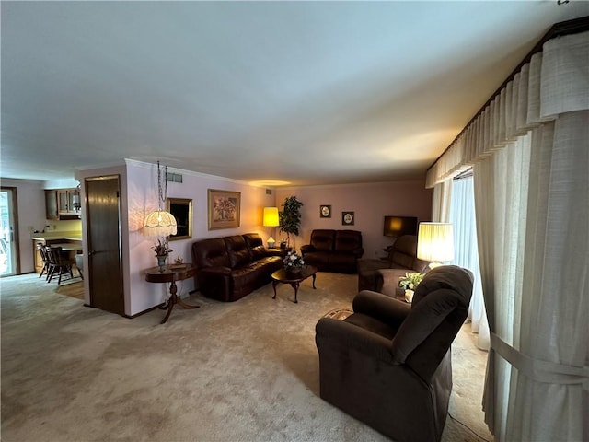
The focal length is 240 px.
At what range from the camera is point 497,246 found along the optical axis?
146cm

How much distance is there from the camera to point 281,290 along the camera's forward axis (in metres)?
4.59

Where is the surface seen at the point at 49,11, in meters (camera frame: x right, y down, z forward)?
(-0.87, -0.74, 0.83)

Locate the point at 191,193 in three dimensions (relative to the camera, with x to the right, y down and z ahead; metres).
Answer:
(-1.92, -0.51, 4.39)

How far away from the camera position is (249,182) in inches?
230

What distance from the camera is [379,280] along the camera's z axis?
3.60 m

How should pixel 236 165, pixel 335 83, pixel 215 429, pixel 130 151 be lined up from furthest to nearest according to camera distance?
pixel 236 165 → pixel 130 151 → pixel 215 429 → pixel 335 83

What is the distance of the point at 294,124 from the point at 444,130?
4.68 ft

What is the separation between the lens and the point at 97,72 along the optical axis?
3.95 feet

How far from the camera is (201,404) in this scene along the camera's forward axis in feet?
6.15

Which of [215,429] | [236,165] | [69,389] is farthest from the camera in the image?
[236,165]

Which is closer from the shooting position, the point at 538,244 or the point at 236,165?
the point at 538,244

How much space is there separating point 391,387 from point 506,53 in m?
1.98

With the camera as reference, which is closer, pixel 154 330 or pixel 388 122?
pixel 388 122

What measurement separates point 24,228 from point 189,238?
4.74m

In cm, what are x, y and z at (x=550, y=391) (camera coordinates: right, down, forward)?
(112, 74, 102)

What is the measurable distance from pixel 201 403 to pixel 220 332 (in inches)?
43.2

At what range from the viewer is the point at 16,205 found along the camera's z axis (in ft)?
18.2

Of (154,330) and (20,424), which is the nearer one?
(20,424)

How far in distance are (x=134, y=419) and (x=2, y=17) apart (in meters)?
2.39

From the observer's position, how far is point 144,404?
6.15 ft

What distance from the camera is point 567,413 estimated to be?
3.29 ft

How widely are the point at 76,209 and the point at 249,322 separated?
5592 millimetres
